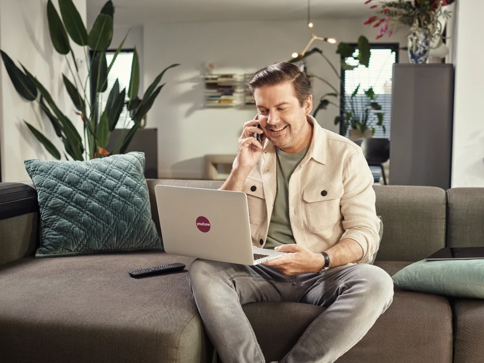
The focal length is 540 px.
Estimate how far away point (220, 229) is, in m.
1.587
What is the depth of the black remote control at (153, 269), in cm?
194.1
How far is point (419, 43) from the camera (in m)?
3.936
